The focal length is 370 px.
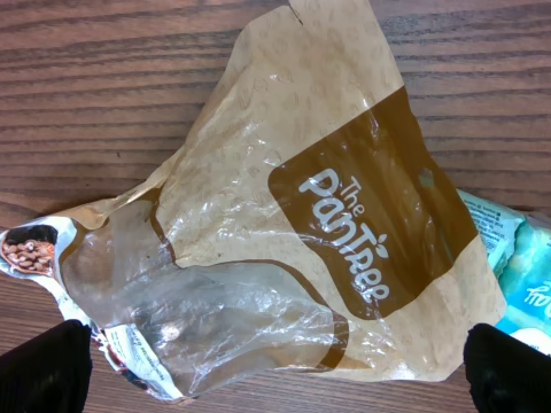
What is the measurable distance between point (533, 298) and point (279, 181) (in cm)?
13.1

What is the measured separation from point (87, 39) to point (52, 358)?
149mm

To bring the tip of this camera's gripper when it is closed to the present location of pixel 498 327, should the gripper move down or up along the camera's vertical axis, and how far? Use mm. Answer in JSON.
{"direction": "down", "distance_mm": 22}

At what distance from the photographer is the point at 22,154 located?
19.6 centimetres

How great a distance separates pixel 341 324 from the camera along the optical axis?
0.150m

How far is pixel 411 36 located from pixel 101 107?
0.487 ft

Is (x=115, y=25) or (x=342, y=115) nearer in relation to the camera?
(x=342, y=115)

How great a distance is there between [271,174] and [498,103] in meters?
0.115

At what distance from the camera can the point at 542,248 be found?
6.09 inches

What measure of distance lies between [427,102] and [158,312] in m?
0.156

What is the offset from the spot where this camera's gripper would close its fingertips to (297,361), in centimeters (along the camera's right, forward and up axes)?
(0.7, 7.1, -3.5)

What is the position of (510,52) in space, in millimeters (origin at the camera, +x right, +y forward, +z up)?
(102, 157, 67)

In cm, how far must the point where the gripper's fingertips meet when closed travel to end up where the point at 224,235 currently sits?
5.2

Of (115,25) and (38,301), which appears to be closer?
(115,25)

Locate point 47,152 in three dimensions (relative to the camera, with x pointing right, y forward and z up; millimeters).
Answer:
(-117, 194, 28)

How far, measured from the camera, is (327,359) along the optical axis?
160 millimetres

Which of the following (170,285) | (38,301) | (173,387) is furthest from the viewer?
(38,301)

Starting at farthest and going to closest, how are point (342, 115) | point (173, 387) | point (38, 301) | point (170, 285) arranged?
point (38, 301), point (173, 387), point (170, 285), point (342, 115)

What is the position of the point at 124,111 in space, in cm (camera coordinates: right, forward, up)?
(-7.3, 18.3, 4.6)

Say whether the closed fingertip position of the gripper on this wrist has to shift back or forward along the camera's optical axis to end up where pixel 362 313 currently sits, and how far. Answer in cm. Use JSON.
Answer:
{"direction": "forward", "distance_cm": 4.6}

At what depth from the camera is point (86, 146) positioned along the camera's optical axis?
191 millimetres

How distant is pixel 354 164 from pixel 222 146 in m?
0.045

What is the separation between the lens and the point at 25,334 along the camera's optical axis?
0.236m

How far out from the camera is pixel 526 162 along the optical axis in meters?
0.171

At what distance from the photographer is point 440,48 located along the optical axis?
159 millimetres

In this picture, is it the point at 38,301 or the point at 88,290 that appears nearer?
the point at 88,290

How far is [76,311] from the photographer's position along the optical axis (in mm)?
201
